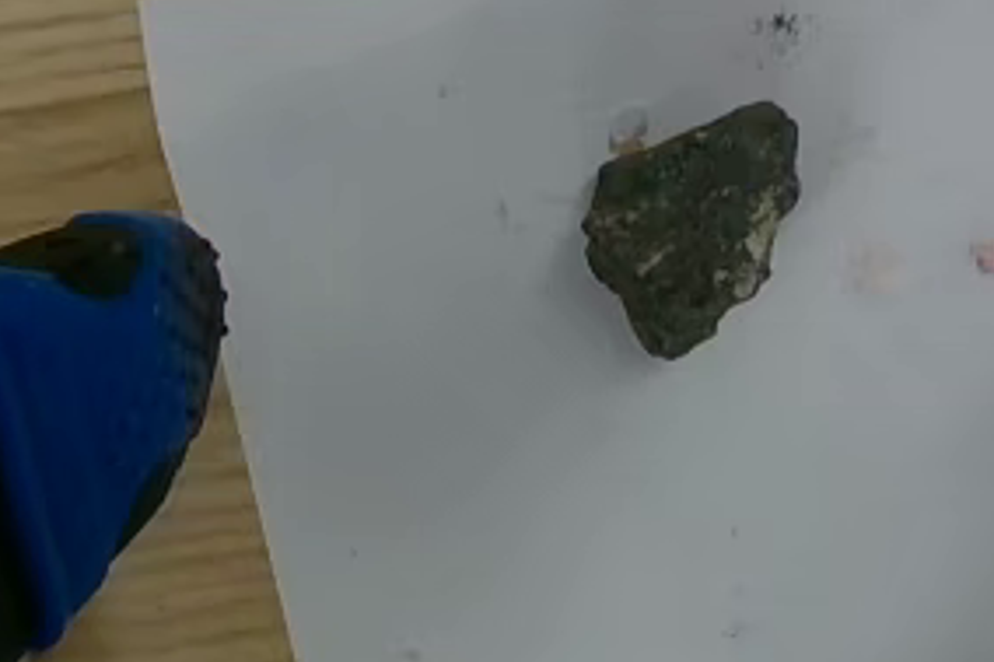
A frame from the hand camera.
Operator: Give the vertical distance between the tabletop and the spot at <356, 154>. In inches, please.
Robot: around 0.0 in
